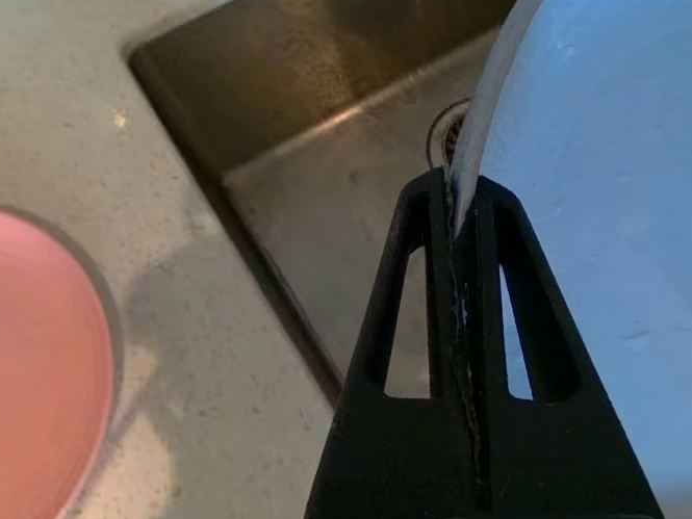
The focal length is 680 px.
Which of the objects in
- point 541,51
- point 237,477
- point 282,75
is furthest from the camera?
point 282,75

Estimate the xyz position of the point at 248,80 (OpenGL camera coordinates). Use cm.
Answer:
(-7.6, 14.1, -52.9)

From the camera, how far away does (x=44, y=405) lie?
363 mm

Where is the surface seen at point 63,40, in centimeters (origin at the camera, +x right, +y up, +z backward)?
(-18.2, 14.3, -44.3)

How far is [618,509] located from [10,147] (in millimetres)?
425

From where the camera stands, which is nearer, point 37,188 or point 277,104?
point 37,188

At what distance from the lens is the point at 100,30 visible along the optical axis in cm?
44.5

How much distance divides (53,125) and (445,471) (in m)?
0.406

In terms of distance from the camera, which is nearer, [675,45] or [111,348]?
[675,45]

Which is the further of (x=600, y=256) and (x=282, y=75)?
(x=282, y=75)

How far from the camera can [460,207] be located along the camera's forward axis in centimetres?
11.3

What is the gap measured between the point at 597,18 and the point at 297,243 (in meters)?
0.482

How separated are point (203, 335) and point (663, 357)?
25.8cm

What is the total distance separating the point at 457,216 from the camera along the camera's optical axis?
0.113 meters

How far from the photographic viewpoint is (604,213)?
0.160 m

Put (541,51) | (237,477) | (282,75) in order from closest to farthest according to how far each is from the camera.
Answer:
1. (541,51)
2. (237,477)
3. (282,75)

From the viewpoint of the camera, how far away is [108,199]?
0.404 meters

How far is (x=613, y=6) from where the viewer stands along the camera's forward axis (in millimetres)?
145

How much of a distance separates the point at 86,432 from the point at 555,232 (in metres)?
0.280

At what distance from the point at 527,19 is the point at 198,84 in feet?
1.353

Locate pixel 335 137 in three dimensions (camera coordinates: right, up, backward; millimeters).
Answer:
(-9, 116, -634)

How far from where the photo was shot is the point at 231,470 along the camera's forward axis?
1.158ft

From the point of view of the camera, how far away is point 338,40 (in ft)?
1.779
